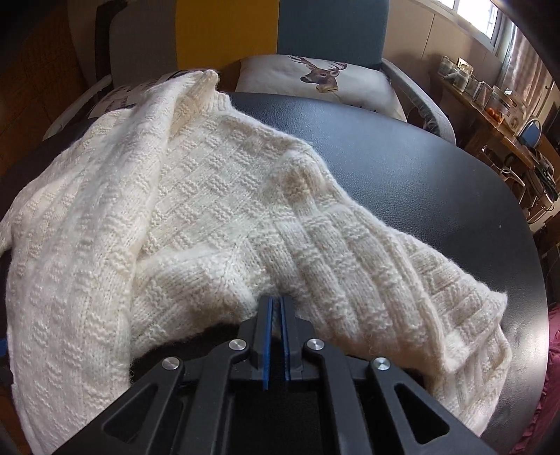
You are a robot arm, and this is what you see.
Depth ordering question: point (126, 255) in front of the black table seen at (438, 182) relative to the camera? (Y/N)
Y.
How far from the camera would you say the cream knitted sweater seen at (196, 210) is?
14.1 cm.
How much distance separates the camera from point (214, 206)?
14.1 cm.
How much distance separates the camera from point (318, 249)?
11.7 cm.
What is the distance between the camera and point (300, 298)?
11.0 cm.
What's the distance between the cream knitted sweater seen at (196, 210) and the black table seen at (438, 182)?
25.5 cm.
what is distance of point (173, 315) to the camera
10.6 cm.
